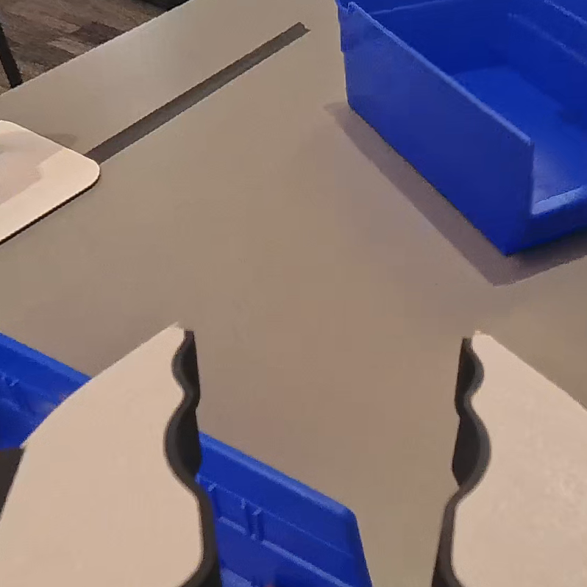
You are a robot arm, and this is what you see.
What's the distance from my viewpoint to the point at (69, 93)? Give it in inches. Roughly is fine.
About 26 in from the camera.

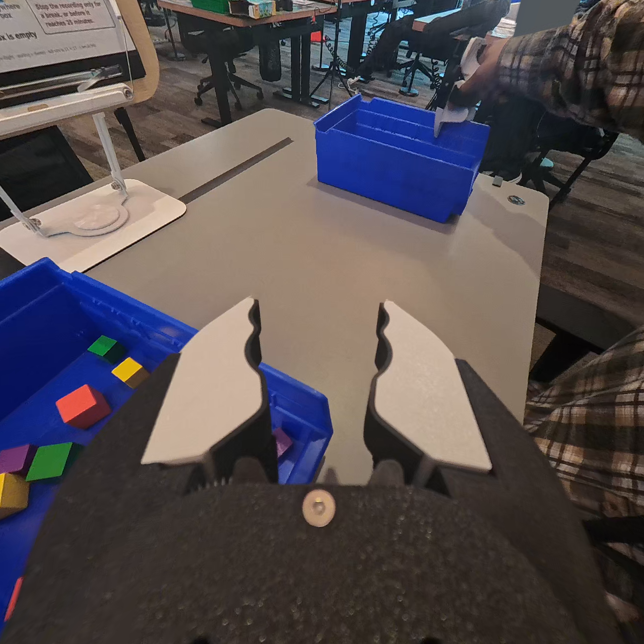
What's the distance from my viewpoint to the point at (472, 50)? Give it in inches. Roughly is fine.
About 18 in from the camera.

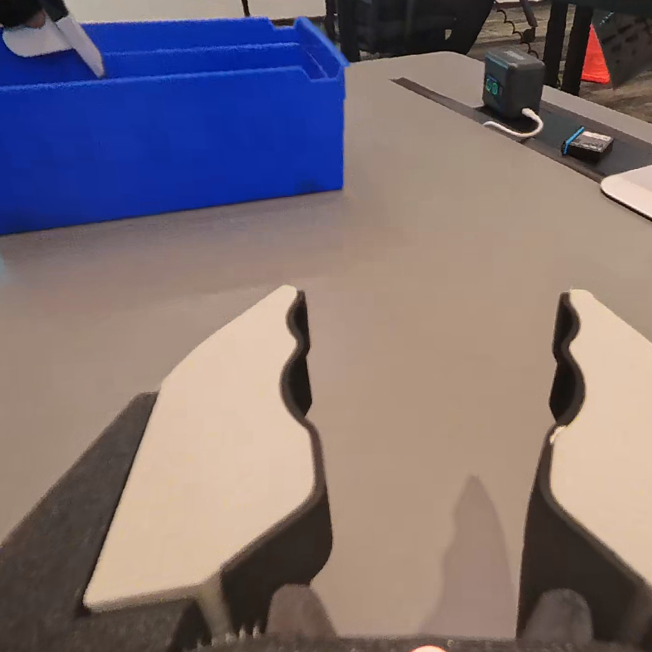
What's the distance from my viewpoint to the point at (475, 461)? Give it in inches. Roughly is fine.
About 9 in from the camera.

